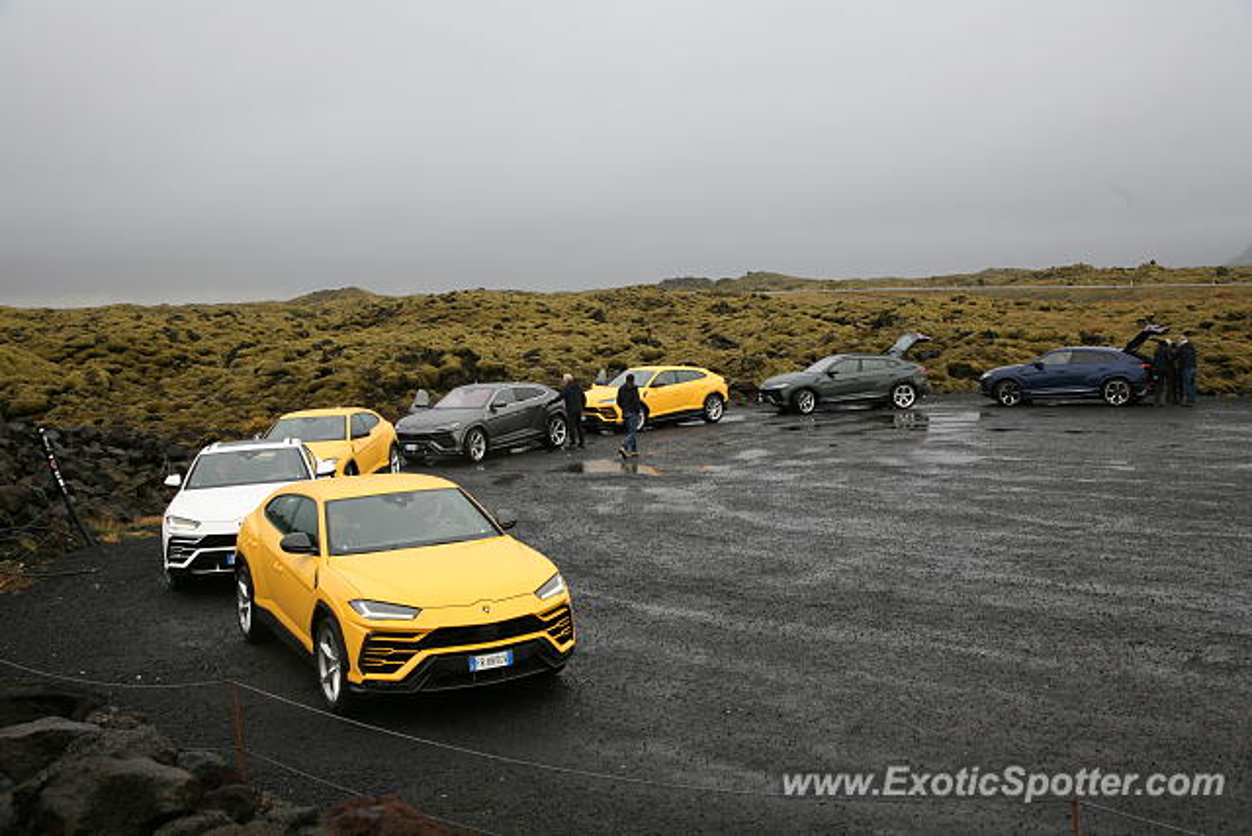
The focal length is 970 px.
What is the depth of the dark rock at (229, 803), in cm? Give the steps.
Endpoints: (203, 802), (259, 802)
Actual size: about 29.6 cm
Apparent size = 259 - 203 = 56 px
Depth = focal length * actual size / apparent size = 970 * 29.6 / 56 = 512.7 cm
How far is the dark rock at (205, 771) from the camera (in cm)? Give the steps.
Endpoints: (178, 751), (237, 783)
Actual size: about 37.4 cm
Apparent size = sqrt((237 - 178)^2 + (783 - 751)^2) = 67 px
Depth = focal length * actual size / apparent size = 970 * 37.4 / 67 = 541.5 cm
